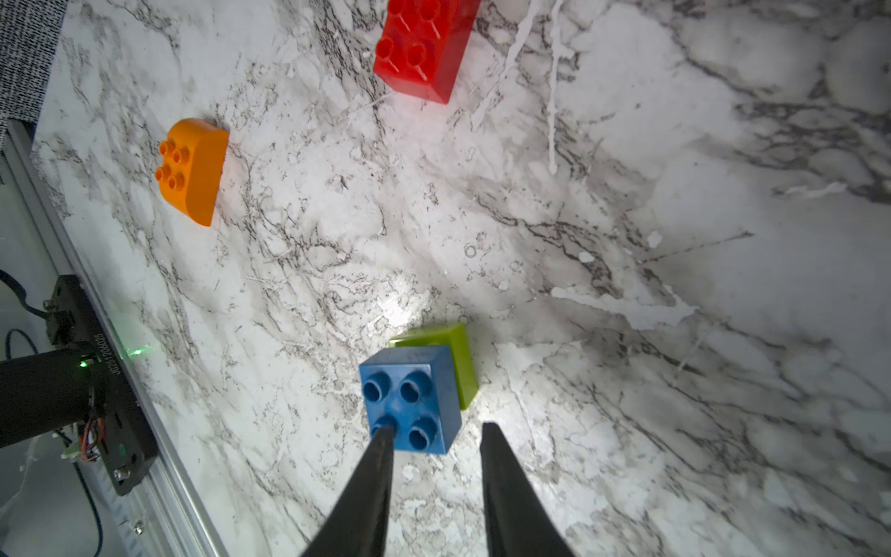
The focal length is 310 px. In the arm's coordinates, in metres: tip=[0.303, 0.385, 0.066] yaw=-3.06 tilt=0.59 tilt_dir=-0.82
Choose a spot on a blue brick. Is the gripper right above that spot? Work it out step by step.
Blue brick: pixel (409, 385)
Where the gripper would land: (461, 412)
Error right in the picture: about -0.015 m
Error up in the picture: about 0.011 m
Picture right, in the arm's axes = (cos(yaw), sin(yaw)) = (cos(-3.06), sin(-3.06)) = (-0.997, -0.082)
Picture up, in the arm's axes = (-sin(yaw), cos(yaw)) = (0.082, -0.997)
Move = error right * picture right + error up * picture up = -0.015 * (-0.997, -0.082) + 0.011 * (0.082, -0.997) = (0.016, -0.010) m
New position = tip + move = (0.303, 0.385) + (0.016, -0.010) = (0.319, 0.375) m
Length of the move = sqrt(0.016^2 + (-0.010)^2) = 0.019 m
Lined up (within 0.02 m)? 0.019 < 0.02, so yes
